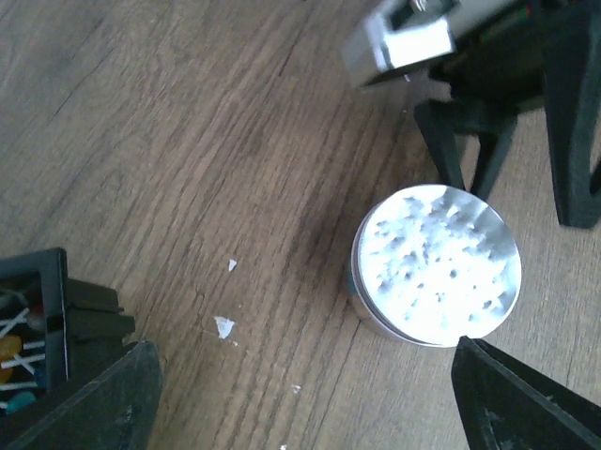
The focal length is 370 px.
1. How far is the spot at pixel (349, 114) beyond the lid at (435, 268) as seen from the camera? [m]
0.104 meters
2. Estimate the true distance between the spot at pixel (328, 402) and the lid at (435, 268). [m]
0.112 meters
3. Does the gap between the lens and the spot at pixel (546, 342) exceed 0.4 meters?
Nope
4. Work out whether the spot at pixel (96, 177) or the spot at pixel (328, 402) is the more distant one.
The spot at pixel (96, 177)
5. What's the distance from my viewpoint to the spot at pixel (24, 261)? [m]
0.166 meters
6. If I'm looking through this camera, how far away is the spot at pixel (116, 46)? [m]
0.293 meters
